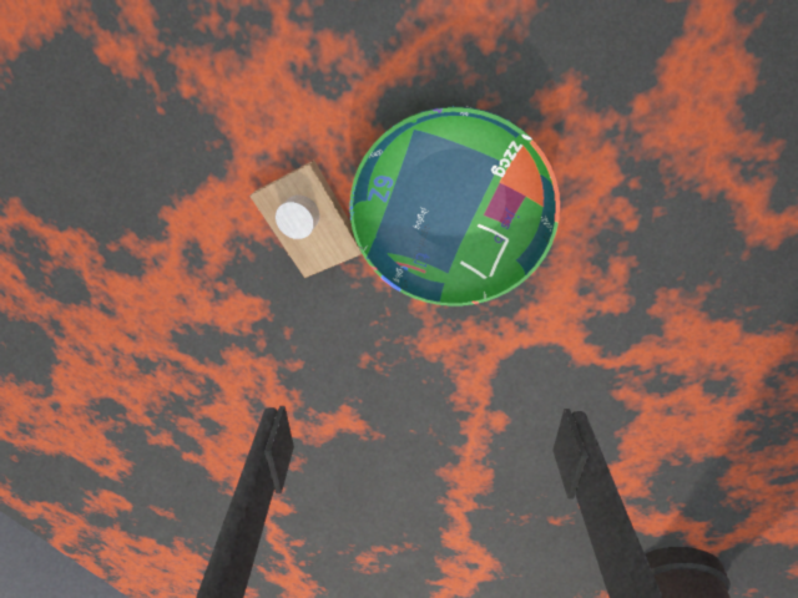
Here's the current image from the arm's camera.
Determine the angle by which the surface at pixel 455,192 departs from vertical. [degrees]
90°
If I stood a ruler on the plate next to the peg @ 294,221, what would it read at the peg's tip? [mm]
15 millimeters
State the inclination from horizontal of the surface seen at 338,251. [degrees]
0°
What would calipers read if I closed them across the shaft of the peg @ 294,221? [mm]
27 millimeters
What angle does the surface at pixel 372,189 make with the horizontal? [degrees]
44°
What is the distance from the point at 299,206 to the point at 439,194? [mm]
97 millimeters
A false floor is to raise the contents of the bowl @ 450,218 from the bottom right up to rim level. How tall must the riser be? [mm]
33 millimeters
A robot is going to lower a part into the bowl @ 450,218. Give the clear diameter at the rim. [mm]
128 millimeters
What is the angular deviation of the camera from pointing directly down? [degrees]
33°
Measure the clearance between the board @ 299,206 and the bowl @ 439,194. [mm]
17 millimeters
